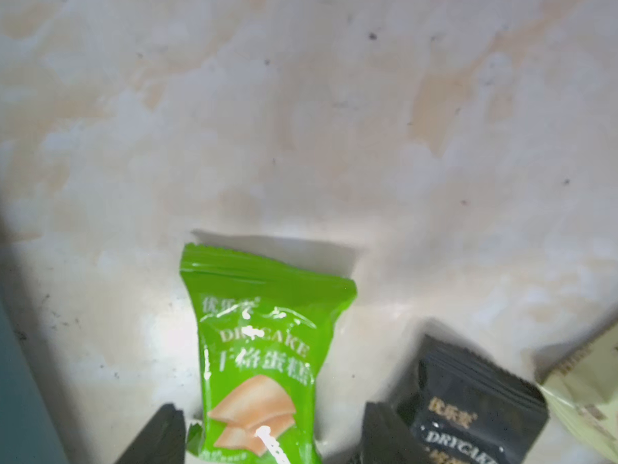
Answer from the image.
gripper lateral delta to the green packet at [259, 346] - 1 centimetre to the left.
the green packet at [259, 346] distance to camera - 11 centimetres.
